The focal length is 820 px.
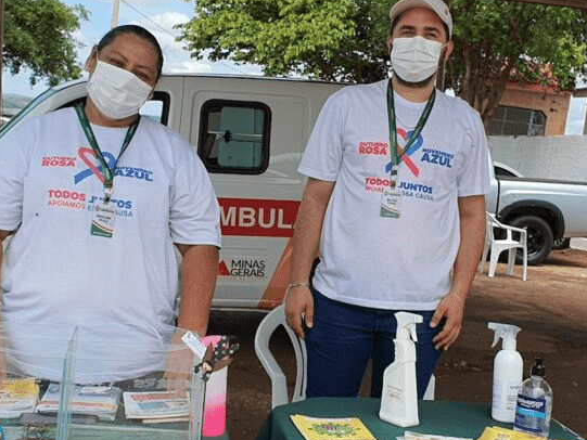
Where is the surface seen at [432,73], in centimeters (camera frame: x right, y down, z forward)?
(46, -49, 279)

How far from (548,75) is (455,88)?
3056 mm

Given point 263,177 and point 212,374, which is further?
point 263,177

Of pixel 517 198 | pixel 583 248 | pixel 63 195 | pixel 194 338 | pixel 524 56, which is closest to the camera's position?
pixel 194 338

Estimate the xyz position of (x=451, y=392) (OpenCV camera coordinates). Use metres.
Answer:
(1.09, 1.20, 5.74)

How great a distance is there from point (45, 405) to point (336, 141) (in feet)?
4.49

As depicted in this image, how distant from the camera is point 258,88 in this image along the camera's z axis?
20.0 feet

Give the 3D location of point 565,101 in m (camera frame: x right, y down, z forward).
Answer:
(12.58, -5.49, 38.79)

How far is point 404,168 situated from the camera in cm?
270

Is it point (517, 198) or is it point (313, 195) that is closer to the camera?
point (313, 195)

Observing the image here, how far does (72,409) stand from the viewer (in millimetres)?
1804

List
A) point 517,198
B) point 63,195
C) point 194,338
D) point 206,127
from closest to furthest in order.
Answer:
point 194,338, point 63,195, point 206,127, point 517,198

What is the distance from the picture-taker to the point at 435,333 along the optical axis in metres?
2.75

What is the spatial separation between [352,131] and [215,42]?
25163mm

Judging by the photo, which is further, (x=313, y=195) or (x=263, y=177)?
(x=263, y=177)

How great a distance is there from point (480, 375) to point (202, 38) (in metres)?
22.6

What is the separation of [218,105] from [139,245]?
383 centimetres

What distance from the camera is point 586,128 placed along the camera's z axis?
114 feet

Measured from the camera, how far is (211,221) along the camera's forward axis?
8.23 ft

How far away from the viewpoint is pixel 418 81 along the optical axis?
2.80m

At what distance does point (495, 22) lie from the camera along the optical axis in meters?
17.4

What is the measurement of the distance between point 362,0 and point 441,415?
2150cm

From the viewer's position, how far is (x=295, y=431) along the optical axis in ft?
7.15
